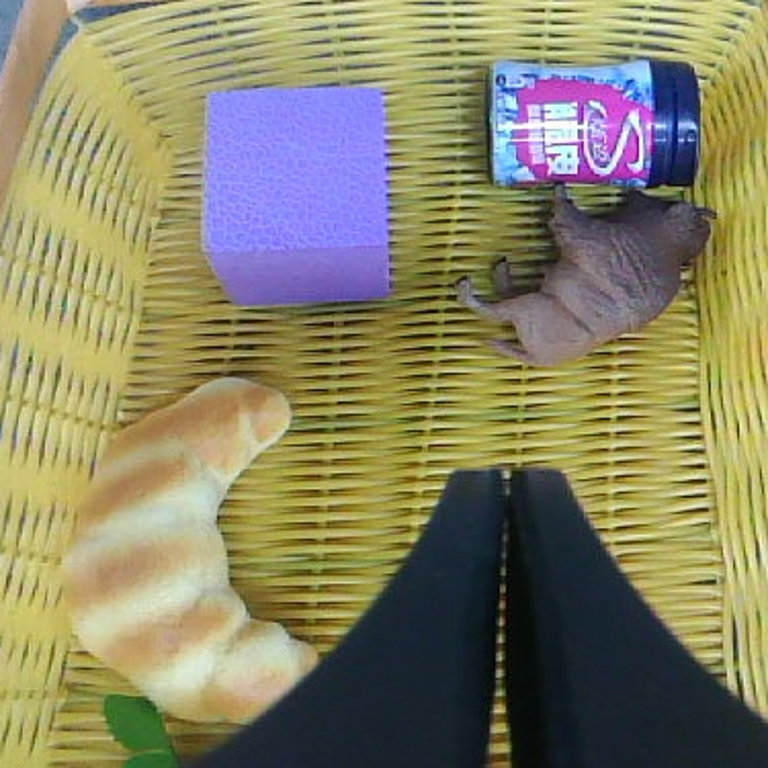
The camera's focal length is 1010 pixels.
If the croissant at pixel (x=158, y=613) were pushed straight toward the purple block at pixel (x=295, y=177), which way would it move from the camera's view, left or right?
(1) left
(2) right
2
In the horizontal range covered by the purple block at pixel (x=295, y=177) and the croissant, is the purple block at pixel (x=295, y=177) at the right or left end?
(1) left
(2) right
2
